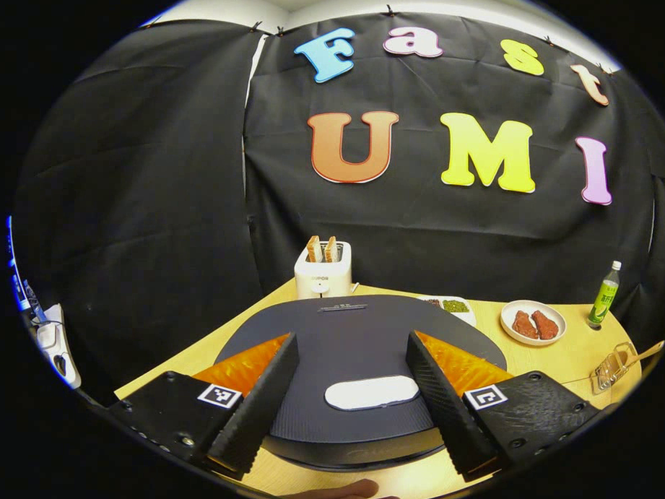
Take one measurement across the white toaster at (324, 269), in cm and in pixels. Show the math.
Actual span ≈ 12.8 cm
Endpoints: (294, 272), (350, 268)
Apparent span = √((350 − 294)² + (272 − 268)²) = 56 px
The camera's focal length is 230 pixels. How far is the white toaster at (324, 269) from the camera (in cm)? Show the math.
Distance = focal length × actual span / apparent span = 230 × 12.8 / 56 = 52.6 cm
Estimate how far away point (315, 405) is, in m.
0.10
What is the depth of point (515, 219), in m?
0.69
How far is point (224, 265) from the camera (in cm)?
83.4
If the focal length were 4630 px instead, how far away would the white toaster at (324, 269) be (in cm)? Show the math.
Distance = focal length × actual span / apparent span = 4630 × 12.8 / 56 = 1058.3 cm
